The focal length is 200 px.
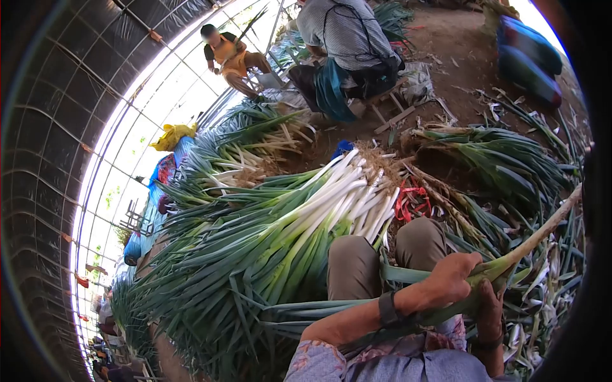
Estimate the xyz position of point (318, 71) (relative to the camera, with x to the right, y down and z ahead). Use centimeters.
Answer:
(10.3, -64.6, 89.3)

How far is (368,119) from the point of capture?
1.10 meters

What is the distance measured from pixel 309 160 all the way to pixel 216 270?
0.86 m

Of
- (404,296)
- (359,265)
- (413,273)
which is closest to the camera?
(404,296)

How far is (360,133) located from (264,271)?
942 millimetres

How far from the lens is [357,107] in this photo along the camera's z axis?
48.07 inches

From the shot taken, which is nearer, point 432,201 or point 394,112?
point 432,201

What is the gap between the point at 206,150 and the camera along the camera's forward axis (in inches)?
56.09

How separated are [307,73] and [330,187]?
2.278ft

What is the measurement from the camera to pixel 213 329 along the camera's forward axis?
60.3 centimetres

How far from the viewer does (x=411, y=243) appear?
1.165ft

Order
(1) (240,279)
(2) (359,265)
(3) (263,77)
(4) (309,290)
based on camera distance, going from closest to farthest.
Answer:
(2) (359,265), (4) (309,290), (1) (240,279), (3) (263,77)

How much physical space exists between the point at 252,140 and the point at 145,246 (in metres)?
2.66

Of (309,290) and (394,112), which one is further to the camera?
(394,112)

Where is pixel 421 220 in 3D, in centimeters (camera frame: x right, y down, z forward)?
(26.6, 6.2, 36.5)

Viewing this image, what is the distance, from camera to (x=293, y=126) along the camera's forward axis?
1.35 m

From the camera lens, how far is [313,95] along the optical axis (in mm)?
1030

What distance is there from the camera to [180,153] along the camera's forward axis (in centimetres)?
201.8

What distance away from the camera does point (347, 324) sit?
0.26m

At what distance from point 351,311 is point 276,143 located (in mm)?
1220

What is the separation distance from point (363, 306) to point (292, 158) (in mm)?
1118

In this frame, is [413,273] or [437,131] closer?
[413,273]

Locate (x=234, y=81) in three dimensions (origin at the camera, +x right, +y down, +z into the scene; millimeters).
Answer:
(-644, -1110, 1651)
